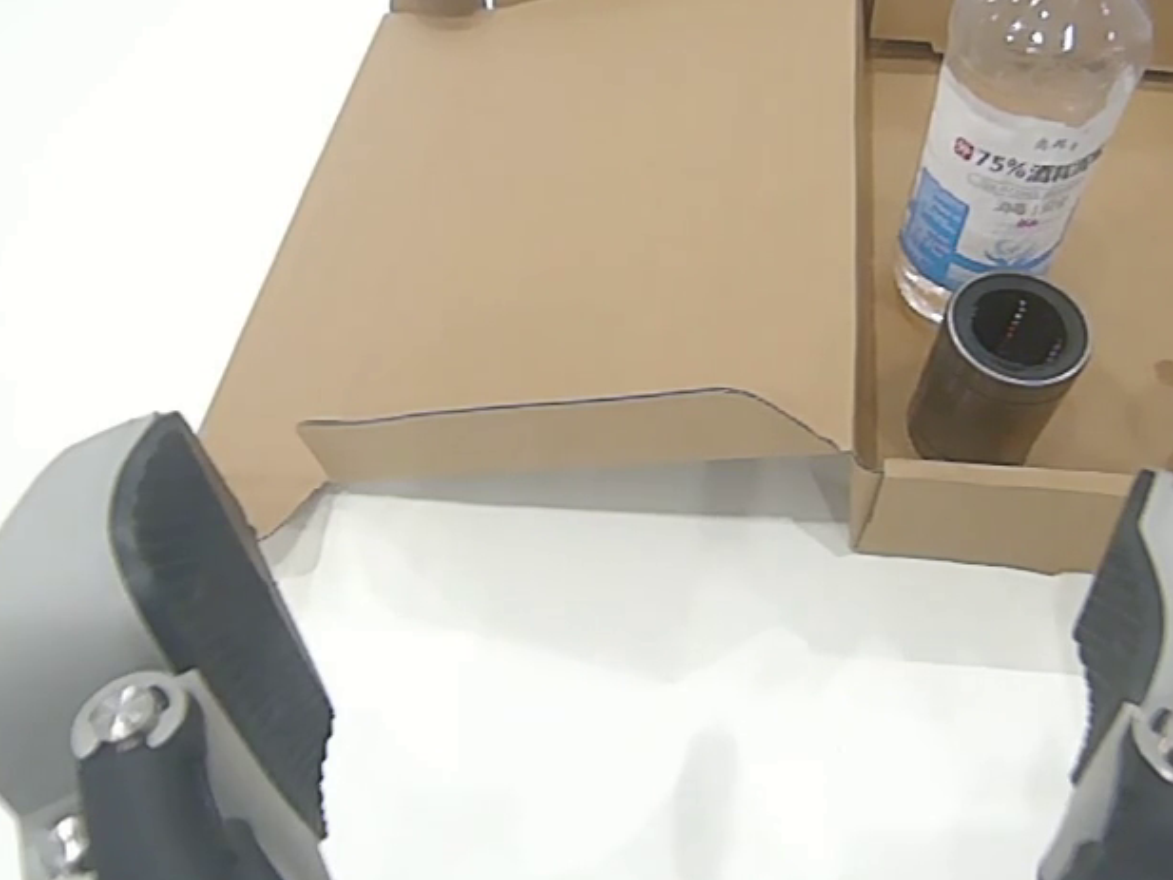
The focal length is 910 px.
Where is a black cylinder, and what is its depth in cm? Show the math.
Pixel: (1012, 348)
Edge pixels: (932, 348), (1059, 396)
Size in pixels = sqrt((1059 - 932)^2 + (396 - 348)^2) = 136 px
Real size: about 4.5 cm
Distance from the camera = focal length * real size / size in pixels = 910 * 4.5 / 136 = 30.1 cm
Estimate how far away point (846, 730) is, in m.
0.316
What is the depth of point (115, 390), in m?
0.400
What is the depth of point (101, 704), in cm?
8.3
